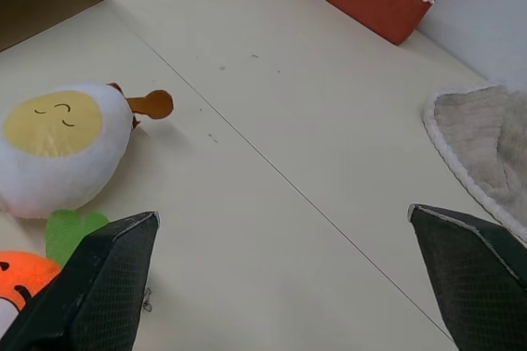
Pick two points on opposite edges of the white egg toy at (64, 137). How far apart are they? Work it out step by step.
Physical size ≈ 6.5 cm
Edges: (27, 100), (107, 180)
Size in pixels = √((107 - 27)² + (180 - 100)²) = 113 px
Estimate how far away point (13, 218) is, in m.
0.210
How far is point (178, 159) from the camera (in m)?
0.273
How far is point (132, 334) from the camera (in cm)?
8.1
